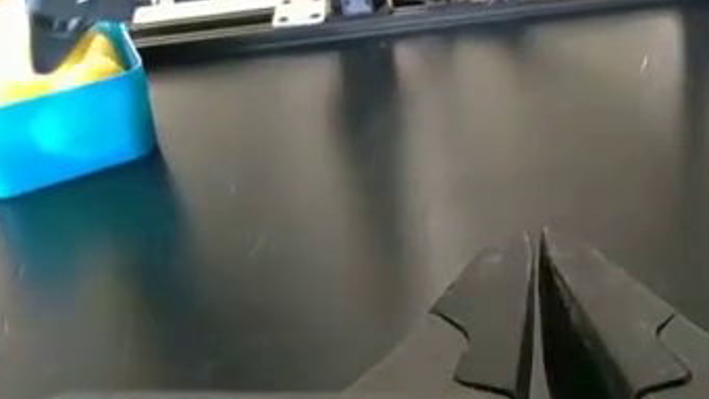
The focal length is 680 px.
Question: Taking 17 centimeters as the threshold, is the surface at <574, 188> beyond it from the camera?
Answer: yes

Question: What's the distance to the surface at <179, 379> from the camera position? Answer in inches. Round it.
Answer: approx. 13 inches

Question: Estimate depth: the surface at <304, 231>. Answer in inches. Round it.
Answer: approx. 16 inches

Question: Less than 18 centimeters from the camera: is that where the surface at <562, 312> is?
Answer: yes

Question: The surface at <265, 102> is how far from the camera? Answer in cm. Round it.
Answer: approx. 54 centimeters

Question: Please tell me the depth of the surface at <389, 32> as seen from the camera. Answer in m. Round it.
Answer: approx. 0.62 meters

